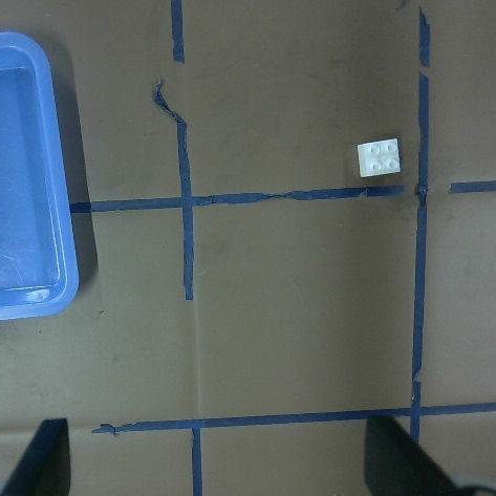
[request] Give the straight-line distance between the white block and the tool tip. No need to be exact.
[reply] Around 38 cm.
